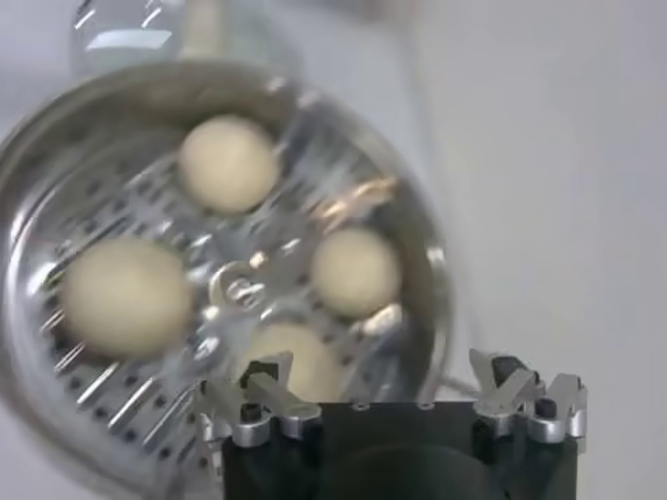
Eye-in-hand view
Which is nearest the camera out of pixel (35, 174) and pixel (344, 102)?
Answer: pixel (35, 174)
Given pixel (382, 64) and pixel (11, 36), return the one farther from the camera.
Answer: pixel (382, 64)
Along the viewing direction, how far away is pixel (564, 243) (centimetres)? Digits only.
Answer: 51.8
